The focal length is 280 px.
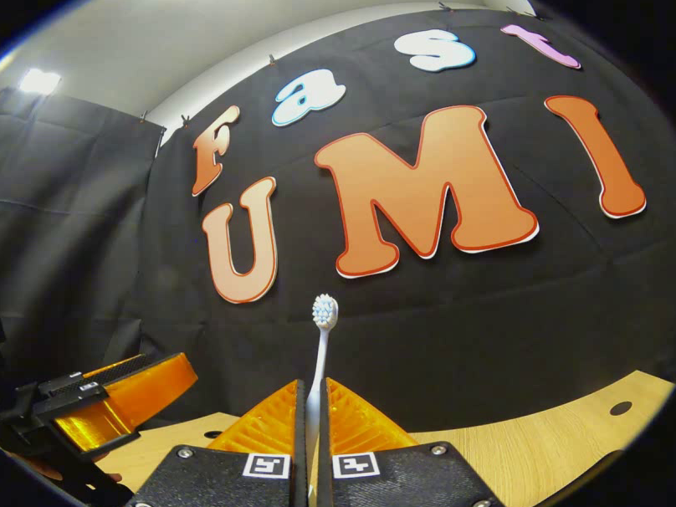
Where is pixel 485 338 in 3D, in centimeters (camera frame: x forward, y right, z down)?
(37.8, 25.1, 15.4)

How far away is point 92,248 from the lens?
607 mm

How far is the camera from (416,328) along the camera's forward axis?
43.1 cm

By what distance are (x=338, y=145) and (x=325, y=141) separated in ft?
0.133

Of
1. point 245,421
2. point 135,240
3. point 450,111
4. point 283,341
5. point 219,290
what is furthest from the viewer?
point 135,240

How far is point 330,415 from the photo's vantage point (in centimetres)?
9.8

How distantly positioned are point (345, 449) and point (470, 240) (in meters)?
0.398

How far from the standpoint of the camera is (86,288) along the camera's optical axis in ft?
1.880

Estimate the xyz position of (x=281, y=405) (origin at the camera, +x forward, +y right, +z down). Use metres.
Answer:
(0.106, -0.025, 0.081)

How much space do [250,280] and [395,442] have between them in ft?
1.819

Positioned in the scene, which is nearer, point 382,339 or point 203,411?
point 382,339

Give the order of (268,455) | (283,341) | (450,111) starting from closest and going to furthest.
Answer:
1. (268,455)
2. (450,111)
3. (283,341)

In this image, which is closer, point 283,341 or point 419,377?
point 419,377

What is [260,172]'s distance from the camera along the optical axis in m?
0.619

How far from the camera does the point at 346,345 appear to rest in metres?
0.481

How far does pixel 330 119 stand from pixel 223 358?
0.691 metres

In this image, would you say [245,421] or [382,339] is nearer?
[245,421]

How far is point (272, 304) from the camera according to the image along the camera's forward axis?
55.7 cm

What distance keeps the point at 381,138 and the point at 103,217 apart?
0.908 m

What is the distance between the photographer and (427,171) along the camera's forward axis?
0.429 meters

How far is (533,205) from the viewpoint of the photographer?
0.346m

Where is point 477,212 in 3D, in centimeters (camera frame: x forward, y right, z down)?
(39.0, 22.7, -7.6)

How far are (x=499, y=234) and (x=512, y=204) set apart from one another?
62 millimetres
